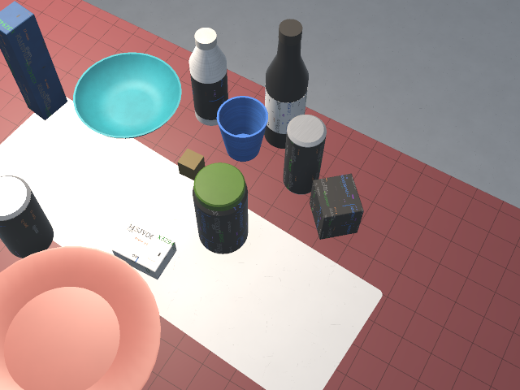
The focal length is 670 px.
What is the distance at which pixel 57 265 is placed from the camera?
0.92 meters

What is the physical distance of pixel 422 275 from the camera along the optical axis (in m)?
0.93

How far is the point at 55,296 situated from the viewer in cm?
90.5

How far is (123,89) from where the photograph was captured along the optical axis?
3.547ft

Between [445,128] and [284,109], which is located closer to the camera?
[284,109]

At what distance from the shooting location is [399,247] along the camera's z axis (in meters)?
0.95

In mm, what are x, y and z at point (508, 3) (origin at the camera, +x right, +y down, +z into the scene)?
(766, -590, 2065)

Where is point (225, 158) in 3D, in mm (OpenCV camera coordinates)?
(-53, -57, 1024)

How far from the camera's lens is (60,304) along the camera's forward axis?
90.0 cm

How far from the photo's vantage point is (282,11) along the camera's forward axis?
2.04m

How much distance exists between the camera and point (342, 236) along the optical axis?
3.149ft

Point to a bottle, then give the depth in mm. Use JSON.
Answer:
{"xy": [208, 76], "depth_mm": 950}

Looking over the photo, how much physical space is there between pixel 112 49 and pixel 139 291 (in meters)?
0.45

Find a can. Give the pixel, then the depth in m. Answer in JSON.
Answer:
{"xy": [22, 218], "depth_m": 0.849}

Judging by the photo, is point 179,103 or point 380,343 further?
point 179,103

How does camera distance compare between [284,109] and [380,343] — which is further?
[284,109]

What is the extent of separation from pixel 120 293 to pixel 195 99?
1.024 ft

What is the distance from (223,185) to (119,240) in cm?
18.4

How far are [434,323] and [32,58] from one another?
669mm
